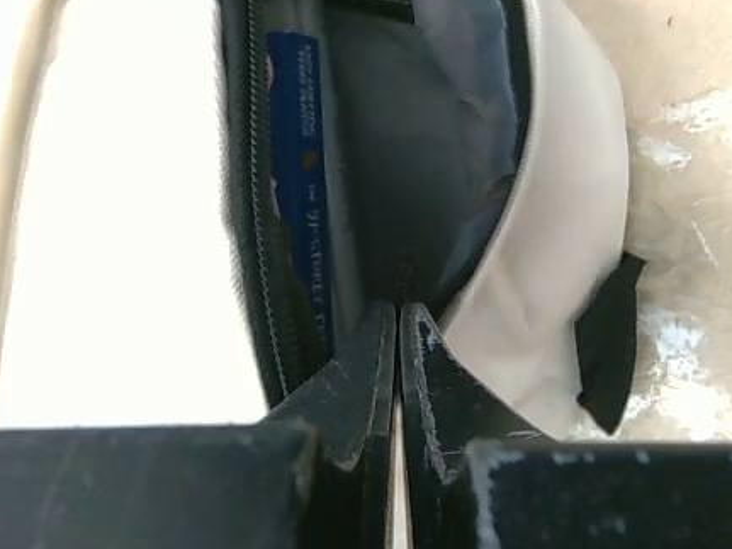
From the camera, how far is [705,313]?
0.252 m

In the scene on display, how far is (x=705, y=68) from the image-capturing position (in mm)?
242

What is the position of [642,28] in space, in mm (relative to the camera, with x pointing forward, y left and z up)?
(252, -109, 97)

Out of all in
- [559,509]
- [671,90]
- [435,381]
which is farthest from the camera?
[671,90]

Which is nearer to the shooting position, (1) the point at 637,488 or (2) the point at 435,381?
(1) the point at 637,488

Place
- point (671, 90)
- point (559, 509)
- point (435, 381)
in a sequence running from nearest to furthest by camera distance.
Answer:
point (559, 509) < point (435, 381) < point (671, 90)

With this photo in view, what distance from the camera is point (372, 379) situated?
0.321ft

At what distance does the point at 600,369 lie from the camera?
0.790 feet

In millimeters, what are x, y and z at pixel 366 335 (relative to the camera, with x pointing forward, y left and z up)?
(120, 0, -11)

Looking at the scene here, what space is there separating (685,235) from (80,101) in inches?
8.71

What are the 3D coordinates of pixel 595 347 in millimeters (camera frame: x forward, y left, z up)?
(237, -82, -26)

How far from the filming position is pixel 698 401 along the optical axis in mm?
256

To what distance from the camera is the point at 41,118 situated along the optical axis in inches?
8.70

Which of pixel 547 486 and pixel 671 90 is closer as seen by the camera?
pixel 547 486

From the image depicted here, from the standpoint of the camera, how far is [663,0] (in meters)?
0.247

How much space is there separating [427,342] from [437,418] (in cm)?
3.2

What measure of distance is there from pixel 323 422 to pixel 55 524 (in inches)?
2.02

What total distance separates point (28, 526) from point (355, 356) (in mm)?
77

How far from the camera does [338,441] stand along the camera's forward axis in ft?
0.249

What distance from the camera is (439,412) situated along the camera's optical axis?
0.277 feet

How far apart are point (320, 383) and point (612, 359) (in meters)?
0.174

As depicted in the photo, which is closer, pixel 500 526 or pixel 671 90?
pixel 500 526
